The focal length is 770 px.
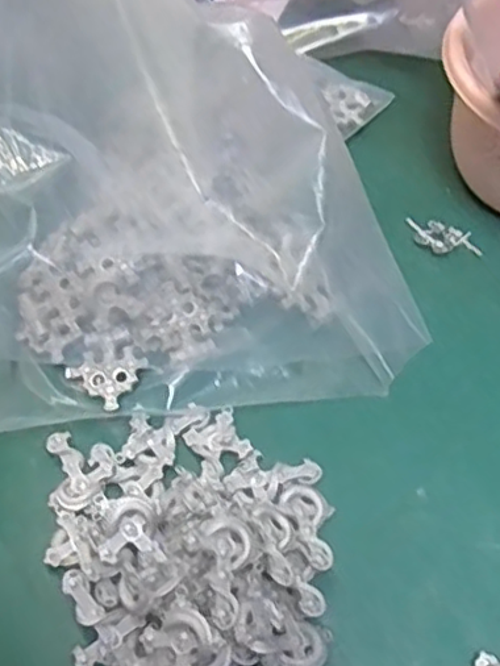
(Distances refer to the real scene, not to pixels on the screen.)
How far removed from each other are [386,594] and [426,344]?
0.446 feet

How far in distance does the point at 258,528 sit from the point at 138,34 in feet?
0.887

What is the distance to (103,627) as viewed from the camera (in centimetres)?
31.8

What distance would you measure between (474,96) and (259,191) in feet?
0.413

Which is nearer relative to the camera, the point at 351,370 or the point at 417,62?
the point at 351,370

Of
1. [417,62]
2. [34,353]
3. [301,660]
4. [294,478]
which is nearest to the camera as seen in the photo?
[301,660]

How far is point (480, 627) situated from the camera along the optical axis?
1.119ft

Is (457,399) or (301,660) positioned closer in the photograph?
(301,660)

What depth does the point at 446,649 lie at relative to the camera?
0.336 metres

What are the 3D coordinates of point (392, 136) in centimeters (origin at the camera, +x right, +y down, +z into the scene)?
(9.2, -12.8, 51.4)

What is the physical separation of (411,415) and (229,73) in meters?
0.191

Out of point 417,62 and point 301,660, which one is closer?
point 301,660

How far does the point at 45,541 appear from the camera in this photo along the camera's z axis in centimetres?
35.3

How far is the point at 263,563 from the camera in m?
0.321

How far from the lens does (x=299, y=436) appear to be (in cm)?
38.4

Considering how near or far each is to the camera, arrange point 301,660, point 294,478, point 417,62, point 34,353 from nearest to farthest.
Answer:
point 301,660
point 294,478
point 34,353
point 417,62

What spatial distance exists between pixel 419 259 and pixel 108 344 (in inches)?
7.39

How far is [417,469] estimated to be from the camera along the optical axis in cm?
38.4

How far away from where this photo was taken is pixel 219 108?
1.205 feet

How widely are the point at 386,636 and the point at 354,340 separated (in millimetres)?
146

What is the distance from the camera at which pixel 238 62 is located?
35.6 centimetres

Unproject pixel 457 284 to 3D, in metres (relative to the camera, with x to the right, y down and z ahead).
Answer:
(0.117, -0.027, 0.446)

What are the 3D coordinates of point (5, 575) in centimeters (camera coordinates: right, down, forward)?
(-11.4, 11.3, 34.7)
